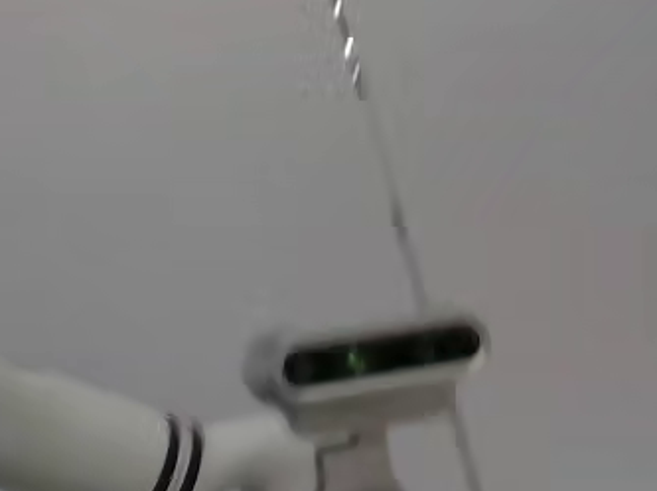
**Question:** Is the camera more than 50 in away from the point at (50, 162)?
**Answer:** no

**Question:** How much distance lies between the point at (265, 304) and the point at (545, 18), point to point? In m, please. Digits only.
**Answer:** 0.295

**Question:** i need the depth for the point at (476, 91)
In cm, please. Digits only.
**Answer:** 88.5

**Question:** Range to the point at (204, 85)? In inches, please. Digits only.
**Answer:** 34.3

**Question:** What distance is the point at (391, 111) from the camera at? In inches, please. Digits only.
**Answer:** 34.8

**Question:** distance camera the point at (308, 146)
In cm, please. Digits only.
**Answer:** 87.6

